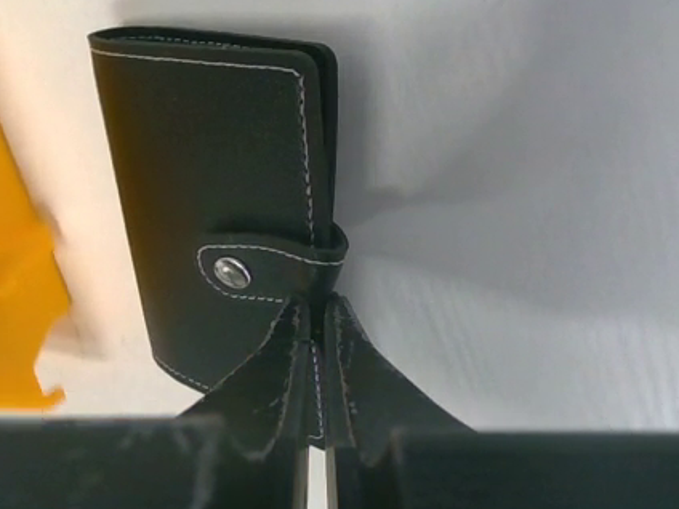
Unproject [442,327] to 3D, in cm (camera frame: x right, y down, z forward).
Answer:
(2.7, 1.9, 16.7)

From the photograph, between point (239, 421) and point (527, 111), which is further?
point (527, 111)

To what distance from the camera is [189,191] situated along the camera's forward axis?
0.150m

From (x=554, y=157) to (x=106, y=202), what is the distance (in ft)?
0.473

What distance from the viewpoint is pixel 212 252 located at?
0.153 m

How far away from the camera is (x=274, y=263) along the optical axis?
0.473 feet

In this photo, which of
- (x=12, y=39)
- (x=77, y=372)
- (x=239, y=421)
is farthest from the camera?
(x=77, y=372)

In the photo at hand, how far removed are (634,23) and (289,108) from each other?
6.8cm

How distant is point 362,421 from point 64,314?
19.0cm

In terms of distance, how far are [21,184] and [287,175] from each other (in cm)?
13.0

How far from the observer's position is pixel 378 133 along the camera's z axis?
0.495 feet

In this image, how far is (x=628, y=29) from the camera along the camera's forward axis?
11.8 cm

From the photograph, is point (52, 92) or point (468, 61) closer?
point (468, 61)

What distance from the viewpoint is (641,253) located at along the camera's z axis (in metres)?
0.135

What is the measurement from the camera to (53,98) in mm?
197

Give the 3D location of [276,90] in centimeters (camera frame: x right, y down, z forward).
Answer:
(-1.3, -3.3, 12.5)

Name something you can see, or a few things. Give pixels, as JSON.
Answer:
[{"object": "strap", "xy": [314, 330]}]

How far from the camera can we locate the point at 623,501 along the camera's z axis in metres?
0.032
